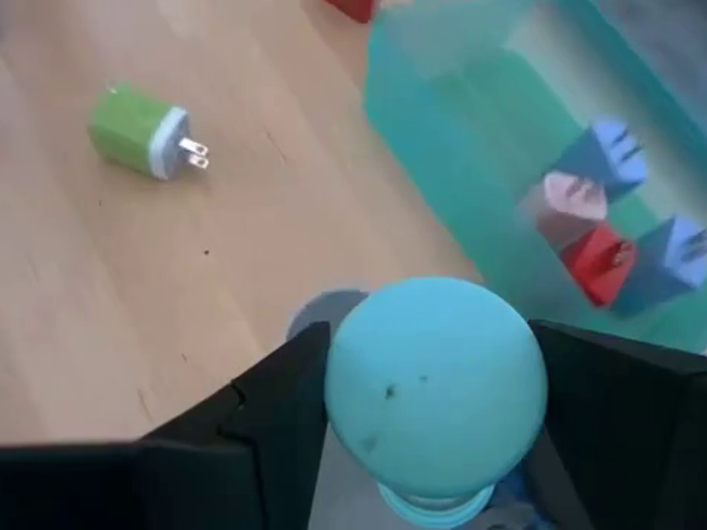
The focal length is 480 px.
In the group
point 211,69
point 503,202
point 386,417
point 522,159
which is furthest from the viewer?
point 522,159

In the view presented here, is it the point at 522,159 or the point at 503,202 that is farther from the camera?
the point at 522,159

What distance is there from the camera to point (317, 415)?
0.089m

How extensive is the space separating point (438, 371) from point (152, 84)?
0.276 meters

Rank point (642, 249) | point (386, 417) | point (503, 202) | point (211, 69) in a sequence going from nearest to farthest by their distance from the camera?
point (386, 417) < point (503, 202) < point (642, 249) < point (211, 69)

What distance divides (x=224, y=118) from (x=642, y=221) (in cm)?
30.4

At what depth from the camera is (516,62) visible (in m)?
0.380

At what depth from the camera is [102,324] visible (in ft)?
0.774

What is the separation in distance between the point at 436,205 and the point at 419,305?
8.14 inches

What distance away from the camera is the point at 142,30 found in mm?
309

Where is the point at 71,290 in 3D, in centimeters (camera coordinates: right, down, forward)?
(-13.4, 1.2, 23.9)

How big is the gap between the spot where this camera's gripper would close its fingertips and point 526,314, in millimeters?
181

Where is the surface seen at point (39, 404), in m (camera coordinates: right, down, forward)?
(-0.135, 0.060, 0.217)

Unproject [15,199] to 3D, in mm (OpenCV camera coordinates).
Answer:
(-167, -33, 250)

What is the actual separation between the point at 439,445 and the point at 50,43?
1.056 ft

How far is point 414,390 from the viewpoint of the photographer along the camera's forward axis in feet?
0.305

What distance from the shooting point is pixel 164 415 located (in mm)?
226

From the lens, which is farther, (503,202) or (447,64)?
(447,64)

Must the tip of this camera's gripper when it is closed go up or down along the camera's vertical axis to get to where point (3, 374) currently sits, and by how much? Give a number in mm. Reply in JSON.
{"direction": "down", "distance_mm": 30}

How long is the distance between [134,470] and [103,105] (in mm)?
254

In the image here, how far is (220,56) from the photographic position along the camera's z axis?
316 millimetres

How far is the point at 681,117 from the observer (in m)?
0.316

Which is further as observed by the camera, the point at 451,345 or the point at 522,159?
the point at 522,159

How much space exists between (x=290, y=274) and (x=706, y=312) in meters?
0.242

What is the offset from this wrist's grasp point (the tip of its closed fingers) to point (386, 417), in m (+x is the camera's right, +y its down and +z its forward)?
(-0.013, 0.011, -0.017)

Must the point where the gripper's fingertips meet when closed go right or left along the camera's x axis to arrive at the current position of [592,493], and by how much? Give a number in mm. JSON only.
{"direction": "right", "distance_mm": 21}

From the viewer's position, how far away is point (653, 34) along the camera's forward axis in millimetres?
1997
